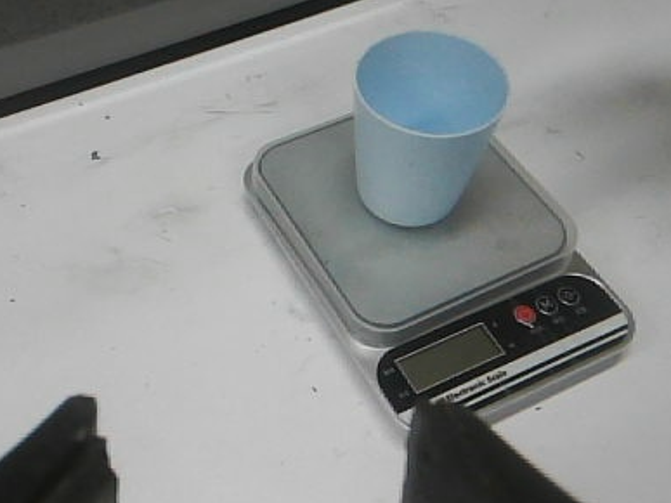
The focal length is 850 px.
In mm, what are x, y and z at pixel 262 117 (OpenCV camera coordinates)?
(-49, -90, 567)

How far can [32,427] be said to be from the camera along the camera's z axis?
1.381ft

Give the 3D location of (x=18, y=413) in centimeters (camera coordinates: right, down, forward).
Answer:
(-16.2, 8.3, 42.3)

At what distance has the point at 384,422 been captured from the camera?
1.428ft

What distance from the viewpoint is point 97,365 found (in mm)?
444

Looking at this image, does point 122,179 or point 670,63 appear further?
point 670,63

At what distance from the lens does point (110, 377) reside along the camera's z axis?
440mm

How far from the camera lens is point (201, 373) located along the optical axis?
445mm

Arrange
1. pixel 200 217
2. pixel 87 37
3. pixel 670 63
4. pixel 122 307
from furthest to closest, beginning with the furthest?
pixel 670 63, pixel 87 37, pixel 200 217, pixel 122 307

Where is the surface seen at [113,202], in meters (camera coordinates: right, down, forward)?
(-0.136, -0.030, 0.513)

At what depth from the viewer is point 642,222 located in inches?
21.01

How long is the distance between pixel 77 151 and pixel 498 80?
27.0cm

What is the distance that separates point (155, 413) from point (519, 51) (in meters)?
0.37

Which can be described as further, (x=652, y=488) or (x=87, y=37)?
(x=87, y=37)

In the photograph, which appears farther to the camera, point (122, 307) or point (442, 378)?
point (122, 307)

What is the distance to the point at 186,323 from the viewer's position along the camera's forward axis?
0.46m

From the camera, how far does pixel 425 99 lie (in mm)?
451

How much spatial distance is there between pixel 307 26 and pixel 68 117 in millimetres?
188

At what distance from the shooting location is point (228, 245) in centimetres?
49.9

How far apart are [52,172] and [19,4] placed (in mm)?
101

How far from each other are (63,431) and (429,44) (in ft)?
1.22

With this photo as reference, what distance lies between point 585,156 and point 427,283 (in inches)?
7.06

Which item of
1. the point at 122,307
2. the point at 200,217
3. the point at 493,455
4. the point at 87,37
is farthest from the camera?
the point at 87,37
